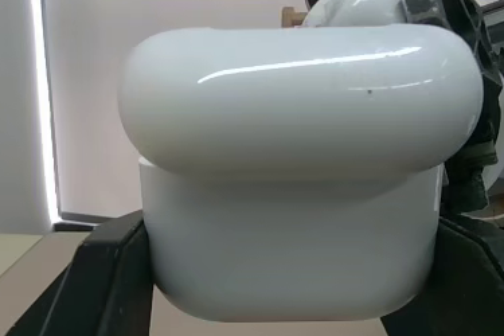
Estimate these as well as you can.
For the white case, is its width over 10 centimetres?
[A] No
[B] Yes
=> A
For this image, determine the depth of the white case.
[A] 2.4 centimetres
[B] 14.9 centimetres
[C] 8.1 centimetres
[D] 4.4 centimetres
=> C
